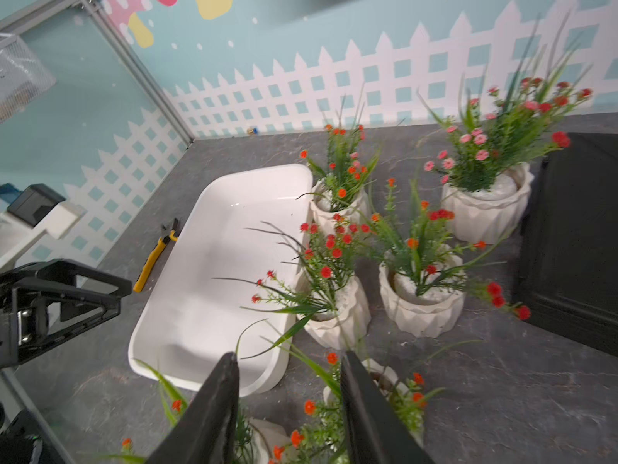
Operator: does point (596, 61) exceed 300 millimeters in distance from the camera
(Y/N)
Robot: Y.
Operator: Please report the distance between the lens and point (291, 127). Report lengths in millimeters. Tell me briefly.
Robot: From where the picture was taken, point (291, 127) is about 701 millimeters away.
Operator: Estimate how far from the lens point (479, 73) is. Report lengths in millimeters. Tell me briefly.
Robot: From where the picture was taken, point (479, 73) is about 475 millimeters away.
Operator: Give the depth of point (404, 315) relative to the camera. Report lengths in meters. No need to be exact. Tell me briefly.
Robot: The distance between the lens and point (404, 315) is 0.29 meters.
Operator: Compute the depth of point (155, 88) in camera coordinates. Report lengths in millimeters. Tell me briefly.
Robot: The range from the camera to point (155, 88) is 766 millimeters.
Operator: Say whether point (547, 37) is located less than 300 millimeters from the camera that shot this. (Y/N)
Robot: N.
